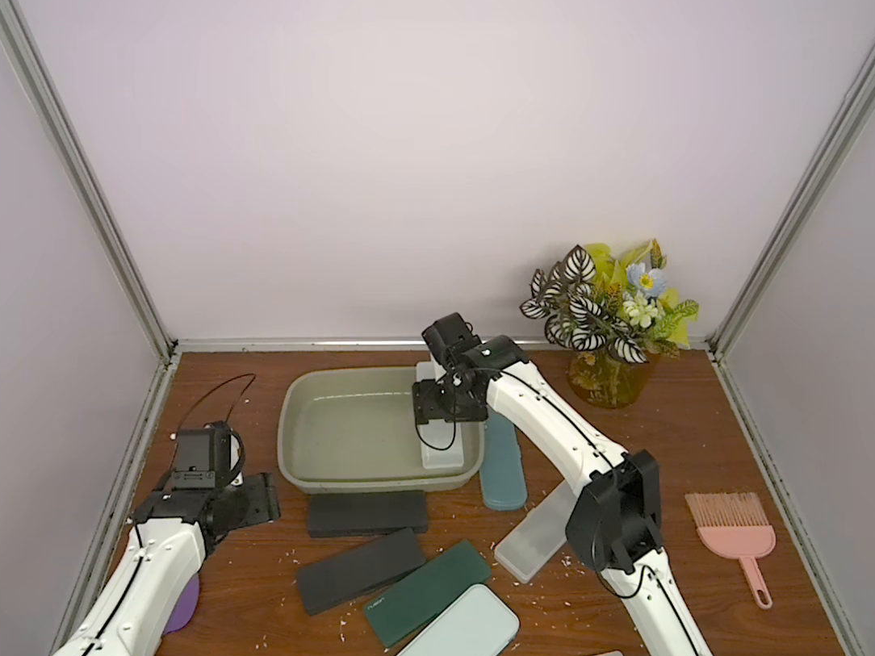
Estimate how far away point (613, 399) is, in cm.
111.6
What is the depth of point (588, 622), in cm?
86.6
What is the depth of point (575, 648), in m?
0.836
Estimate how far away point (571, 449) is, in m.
0.656
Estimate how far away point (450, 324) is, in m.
0.803
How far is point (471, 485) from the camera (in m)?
1.012
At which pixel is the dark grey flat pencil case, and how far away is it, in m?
(359, 513), 0.987 m
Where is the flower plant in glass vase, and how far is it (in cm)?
(616, 322), 92.1 cm
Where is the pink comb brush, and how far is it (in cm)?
(730, 525), 96.3 cm
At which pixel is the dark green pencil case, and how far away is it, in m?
(426, 591), 0.884 m
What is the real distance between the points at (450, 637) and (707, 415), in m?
0.675
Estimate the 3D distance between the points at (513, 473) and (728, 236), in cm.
58.1
